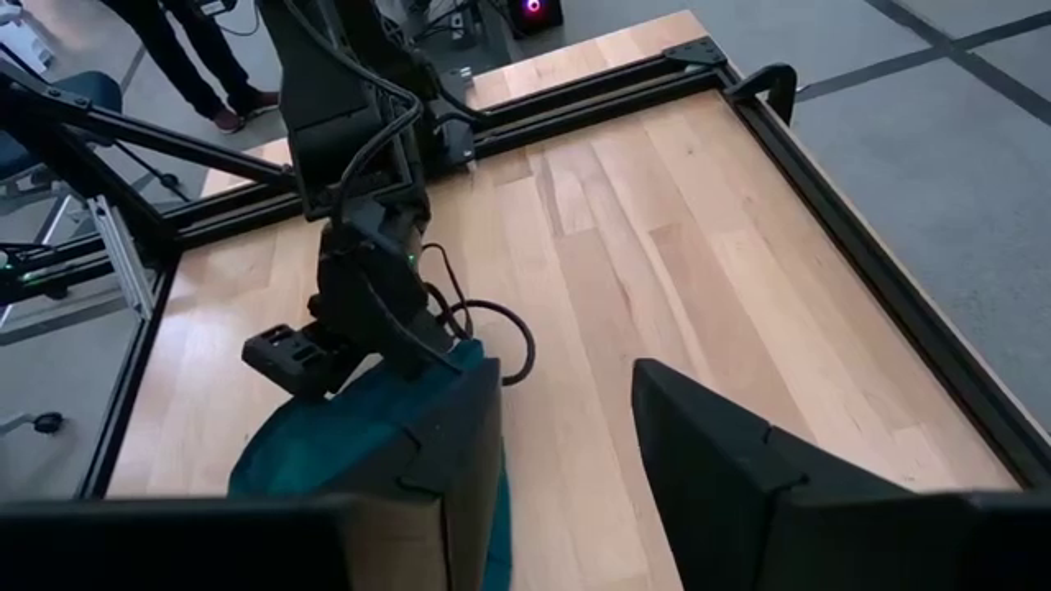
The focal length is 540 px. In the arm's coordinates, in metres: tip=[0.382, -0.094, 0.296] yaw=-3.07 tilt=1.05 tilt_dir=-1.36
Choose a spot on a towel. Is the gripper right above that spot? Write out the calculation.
Towel: at (353, 444)
Where the gripper would land: below the image
Offset right in the image: about -0.231 m
Offset up in the image: about 0.133 m
Image right, in the arm's axes = (cos(yaw), sin(yaw)) = (cos(-3.07), sin(-3.07)) = (-0.997, -0.072)
Image up, in the arm's axes = (-sin(yaw), cos(yaw)) = (0.072, -0.997)
Move = offset right * image right + offset up * image up = -0.231 * (-0.997, -0.072) + 0.133 * (0.072, -0.997) = (0.240, -0.116) m
New position = tip + move = (0.382, -0.094) + (0.240, -0.116) = (0.622, -0.210) m
Length of the move = sqrt(0.240^2 + (-0.116)^2) = 0.267 m
Lined up (within 0.02 m)? 0.267 >= 0.02, so no
